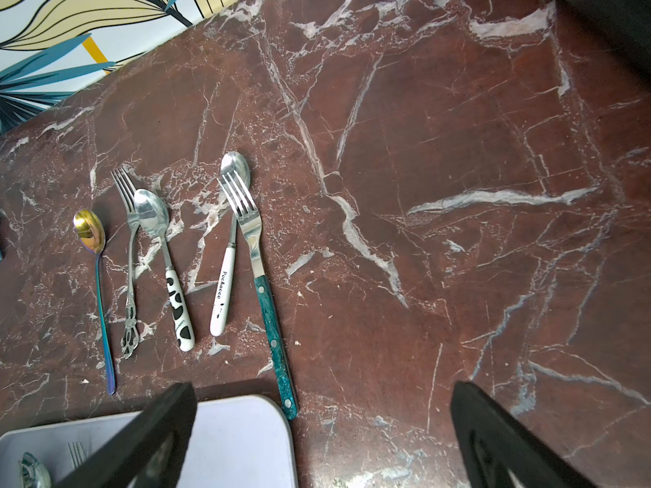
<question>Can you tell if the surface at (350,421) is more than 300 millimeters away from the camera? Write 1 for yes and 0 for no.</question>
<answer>0</answer>
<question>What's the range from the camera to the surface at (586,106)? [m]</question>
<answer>About 0.214 meters.</answer>
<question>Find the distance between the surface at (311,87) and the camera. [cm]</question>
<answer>About 29.3 centimeters.</answer>
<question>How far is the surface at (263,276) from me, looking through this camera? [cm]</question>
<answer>About 25.9 centimeters.</answer>
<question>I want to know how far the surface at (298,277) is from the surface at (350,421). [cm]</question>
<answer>About 11.8 centimeters.</answer>
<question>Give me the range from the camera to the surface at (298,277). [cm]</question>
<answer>About 25.8 centimeters.</answer>
